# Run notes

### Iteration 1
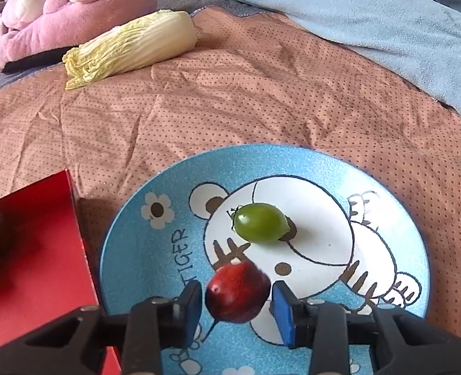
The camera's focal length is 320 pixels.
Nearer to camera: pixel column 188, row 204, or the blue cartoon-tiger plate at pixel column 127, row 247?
the blue cartoon-tiger plate at pixel column 127, row 247

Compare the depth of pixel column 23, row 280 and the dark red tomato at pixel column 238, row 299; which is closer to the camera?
the dark red tomato at pixel column 238, row 299

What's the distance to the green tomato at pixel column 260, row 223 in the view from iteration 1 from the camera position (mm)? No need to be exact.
about 209 millimeters


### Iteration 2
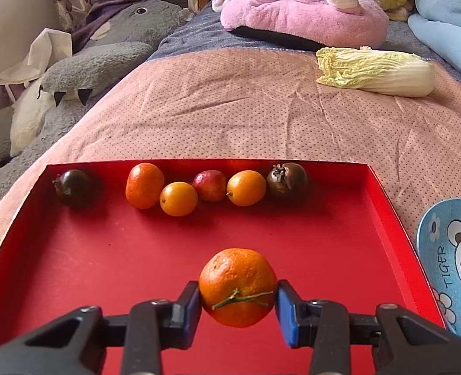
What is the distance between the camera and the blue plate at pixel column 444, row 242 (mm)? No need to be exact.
about 270 millimeters

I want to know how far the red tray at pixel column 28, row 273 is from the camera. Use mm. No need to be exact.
about 230 millimeters

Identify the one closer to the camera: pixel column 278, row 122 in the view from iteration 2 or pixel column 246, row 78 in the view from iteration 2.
pixel column 278, row 122 in the view from iteration 2

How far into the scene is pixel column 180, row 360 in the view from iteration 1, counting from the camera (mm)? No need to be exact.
about 155 millimeters


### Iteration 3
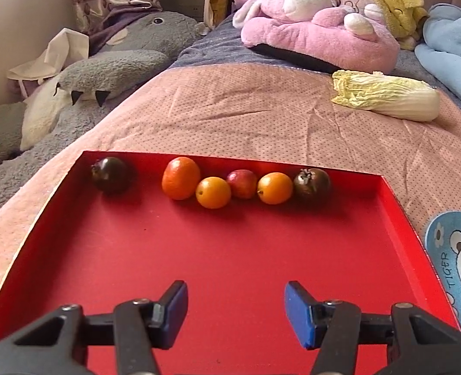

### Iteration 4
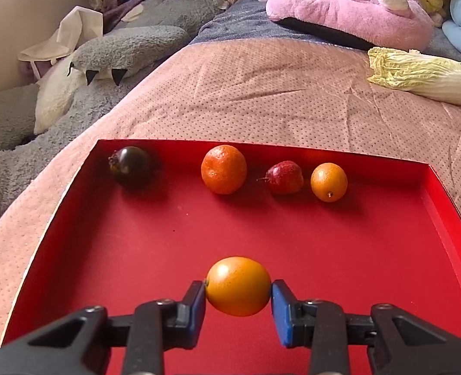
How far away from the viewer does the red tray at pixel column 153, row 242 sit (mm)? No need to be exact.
about 241 millimeters


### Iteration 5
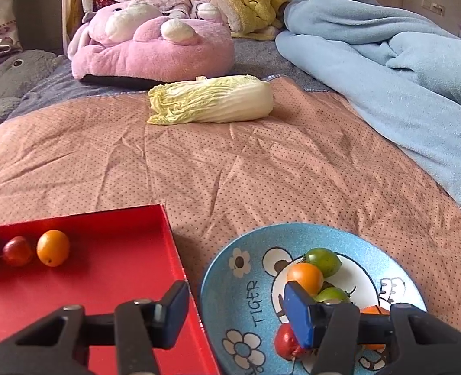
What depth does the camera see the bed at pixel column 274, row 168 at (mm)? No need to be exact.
about 430 millimeters

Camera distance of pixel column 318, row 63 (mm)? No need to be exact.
about 694 millimeters

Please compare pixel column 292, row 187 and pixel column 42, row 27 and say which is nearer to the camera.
pixel column 292, row 187

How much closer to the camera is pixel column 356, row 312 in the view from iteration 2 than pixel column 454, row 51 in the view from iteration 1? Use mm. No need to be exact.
95 millimeters

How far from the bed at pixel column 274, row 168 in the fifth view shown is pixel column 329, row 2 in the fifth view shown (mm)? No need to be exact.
about 615 millimeters

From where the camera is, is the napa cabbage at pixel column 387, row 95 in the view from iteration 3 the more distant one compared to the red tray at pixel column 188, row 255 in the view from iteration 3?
yes

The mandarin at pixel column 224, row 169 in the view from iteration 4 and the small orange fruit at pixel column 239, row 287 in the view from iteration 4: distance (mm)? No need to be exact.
about 139 millimeters

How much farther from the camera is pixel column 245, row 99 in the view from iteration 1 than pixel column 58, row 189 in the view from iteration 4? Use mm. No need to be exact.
47 millimeters

